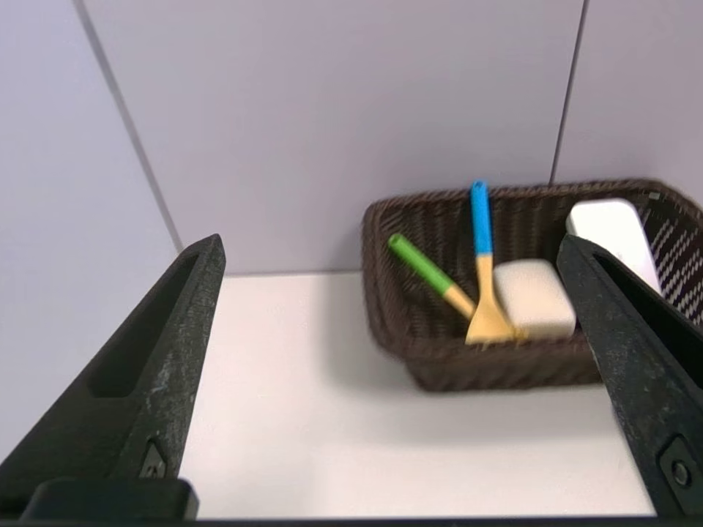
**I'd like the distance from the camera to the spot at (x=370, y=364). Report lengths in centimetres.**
Along the camera's viewing axis, the spot at (x=370, y=364) is 44.8 cm out.

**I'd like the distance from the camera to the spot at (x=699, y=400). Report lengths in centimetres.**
The depth of the spot at (x=699, y=400) is 7.0 cm.

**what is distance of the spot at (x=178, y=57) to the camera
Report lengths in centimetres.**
The distance from the camera to the spot at (x=178, y=57) comes out to 41.5 cm.

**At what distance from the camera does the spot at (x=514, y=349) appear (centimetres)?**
The spot at (x=514, y=349) sits 33.6 cm from the camera.

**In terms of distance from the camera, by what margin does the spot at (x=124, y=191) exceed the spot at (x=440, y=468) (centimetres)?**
The depth gap between the spot at (x=440, y=468) and the farther spot at (x=124, y=191) is 9.2 cm.

